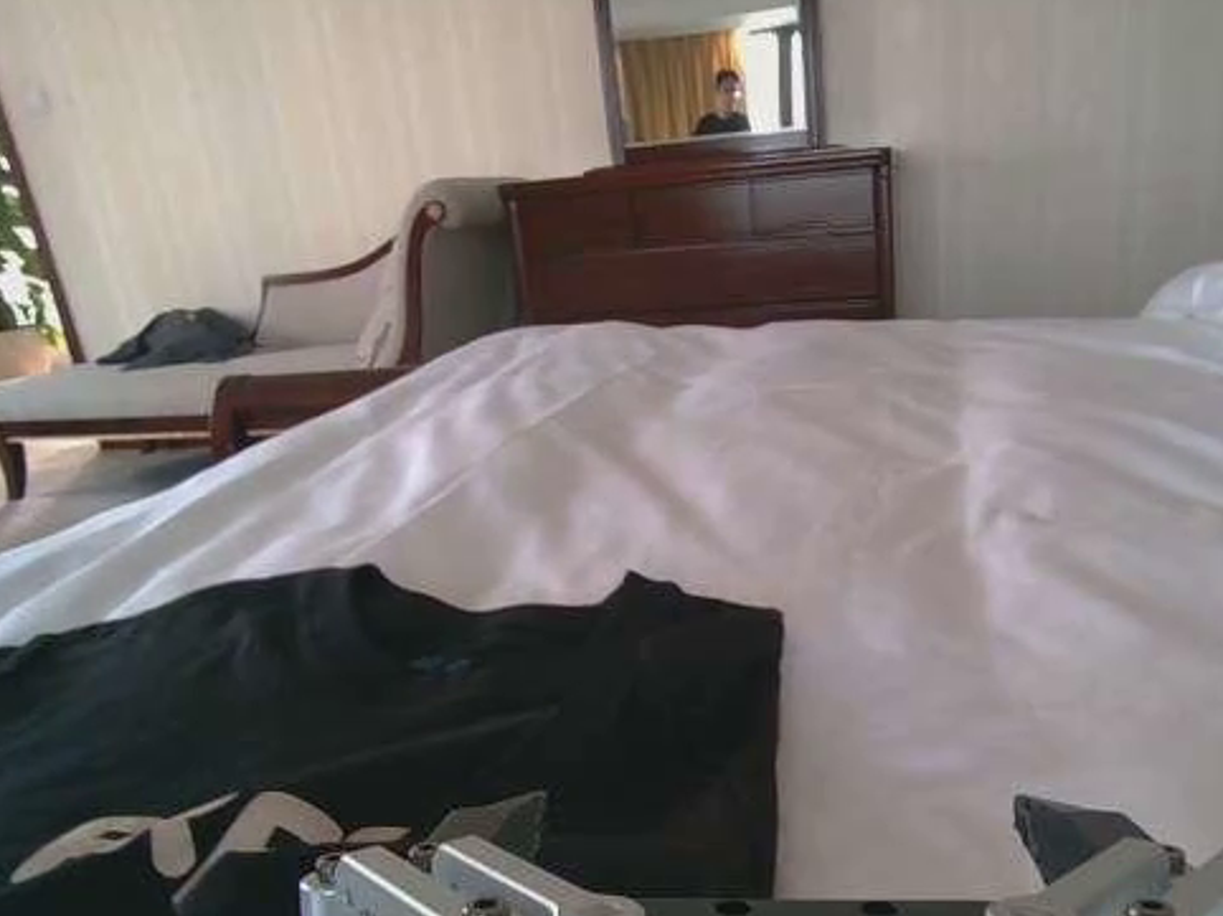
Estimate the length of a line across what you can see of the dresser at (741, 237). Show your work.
Real size: about 113.8 cm
Opposite edges: (515, 247), (891, 231)
Apparent size = sqrt((891 - 515)^2 + (247 - 231)^2) = 376 px
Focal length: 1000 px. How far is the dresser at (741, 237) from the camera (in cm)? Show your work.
Distance from the camera = focal length * real size / apparent size = 1000 * 113.8 / 376 = 302.7 cm
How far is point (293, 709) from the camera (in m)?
0.460
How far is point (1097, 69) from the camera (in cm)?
298.6
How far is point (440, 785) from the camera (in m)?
0.390
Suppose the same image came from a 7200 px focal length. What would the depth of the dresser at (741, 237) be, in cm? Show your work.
Distance from the camera = focal length * real size / apparent size = 7200 * 113.8 / 376 = 2179.1 cm
